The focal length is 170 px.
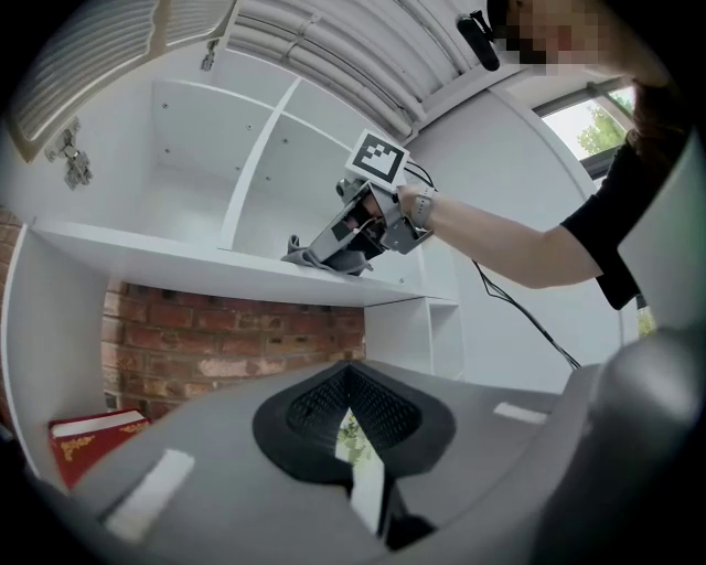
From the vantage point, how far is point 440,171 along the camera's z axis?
1.001 metres

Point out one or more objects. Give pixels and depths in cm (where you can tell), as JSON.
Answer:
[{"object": "leaning red book", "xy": [95, 436]}, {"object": "shelf", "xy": [166, 259]}, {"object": "cloth", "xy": [311, 259], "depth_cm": 20.8}]

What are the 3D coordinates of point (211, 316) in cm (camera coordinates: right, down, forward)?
(-34.5, 8.6, 33.7)

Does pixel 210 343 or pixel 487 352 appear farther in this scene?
pixel 487 352

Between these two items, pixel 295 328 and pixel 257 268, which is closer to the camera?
pixel 257 268

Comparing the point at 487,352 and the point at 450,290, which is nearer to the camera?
the point at 450,290

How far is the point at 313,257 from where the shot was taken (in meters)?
0.209

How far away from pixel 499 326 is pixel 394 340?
2.151 feet

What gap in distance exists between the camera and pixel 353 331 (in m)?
0.610

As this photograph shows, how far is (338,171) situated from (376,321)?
0.443m

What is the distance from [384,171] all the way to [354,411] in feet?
0.762

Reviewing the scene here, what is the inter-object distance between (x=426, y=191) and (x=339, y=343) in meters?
0.515

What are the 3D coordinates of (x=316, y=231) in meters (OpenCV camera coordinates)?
(-0.113, -0.163, 0.519)

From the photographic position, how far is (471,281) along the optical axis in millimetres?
803

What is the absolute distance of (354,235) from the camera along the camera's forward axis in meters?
0.205

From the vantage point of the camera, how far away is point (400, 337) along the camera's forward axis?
42.6 centimetres

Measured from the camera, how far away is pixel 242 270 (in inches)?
6.58

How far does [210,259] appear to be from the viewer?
0.134m
